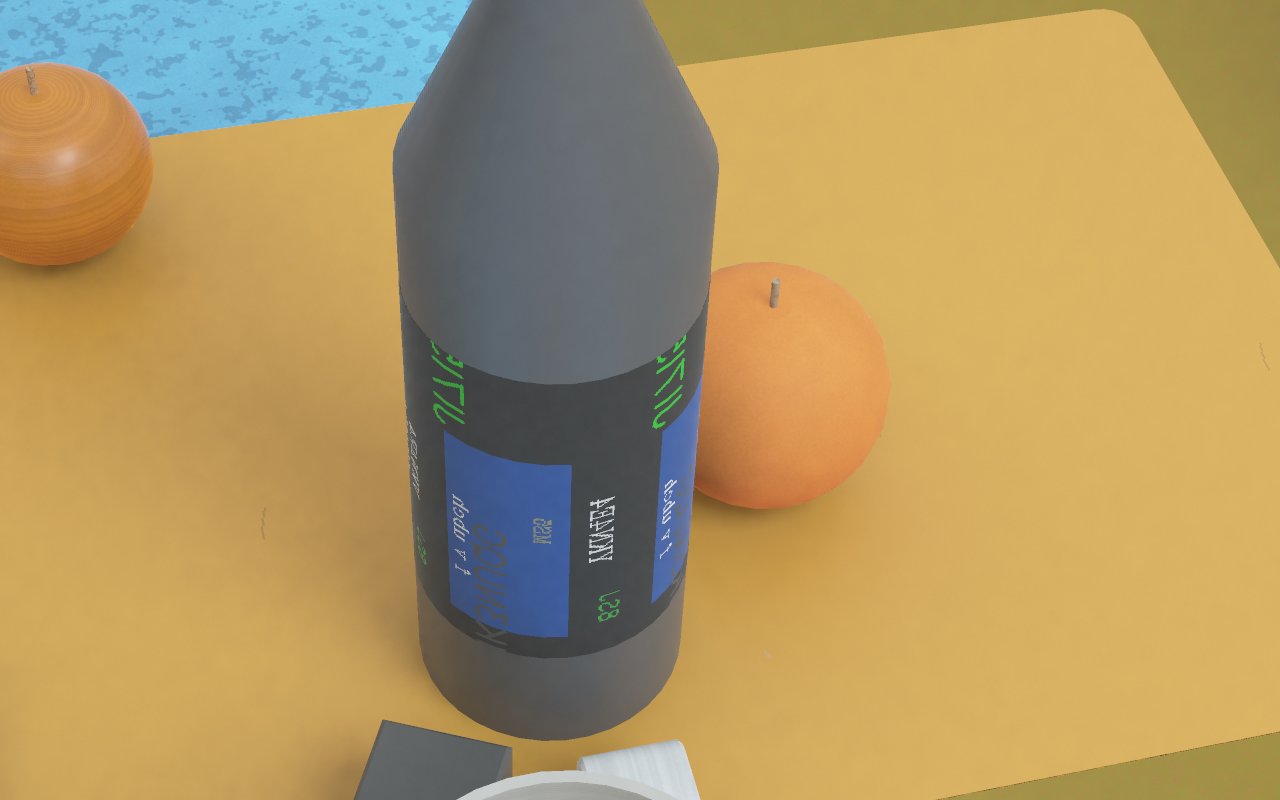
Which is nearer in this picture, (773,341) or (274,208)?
(773,341)

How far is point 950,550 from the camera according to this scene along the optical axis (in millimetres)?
723

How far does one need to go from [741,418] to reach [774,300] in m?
0.04

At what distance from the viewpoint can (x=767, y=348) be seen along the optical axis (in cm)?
68.4

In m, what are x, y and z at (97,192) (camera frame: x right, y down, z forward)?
(-0.170, -0.065, 0.753)

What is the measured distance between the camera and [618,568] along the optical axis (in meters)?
0.62

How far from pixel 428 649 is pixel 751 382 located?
118 mm

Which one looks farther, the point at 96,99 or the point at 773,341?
the point at 96,99

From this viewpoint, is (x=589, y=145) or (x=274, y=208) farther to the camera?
(x=274, y=208)

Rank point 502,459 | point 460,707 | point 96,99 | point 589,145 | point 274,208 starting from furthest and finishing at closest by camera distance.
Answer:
point 274,208
point 96,99
point 460,707
point 502,459
point 589,145

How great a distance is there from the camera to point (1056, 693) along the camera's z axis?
0.69 m

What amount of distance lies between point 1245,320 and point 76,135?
382mm

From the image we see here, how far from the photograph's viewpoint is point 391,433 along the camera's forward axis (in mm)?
746

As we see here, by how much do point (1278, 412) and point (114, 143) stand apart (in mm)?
378

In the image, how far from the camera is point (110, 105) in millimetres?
761

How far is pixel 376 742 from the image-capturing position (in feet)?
2.06

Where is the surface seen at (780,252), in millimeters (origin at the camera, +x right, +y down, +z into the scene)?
(47, -49, 804)

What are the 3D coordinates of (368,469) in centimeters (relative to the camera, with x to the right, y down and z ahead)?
(-8.3, 2.1, 73.6)

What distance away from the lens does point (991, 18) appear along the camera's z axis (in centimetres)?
235.3

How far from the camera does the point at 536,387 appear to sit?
1.842ft

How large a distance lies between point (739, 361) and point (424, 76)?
0.23 meters

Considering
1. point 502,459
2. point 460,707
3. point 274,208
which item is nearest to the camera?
point 502,459

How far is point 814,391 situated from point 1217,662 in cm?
14.3
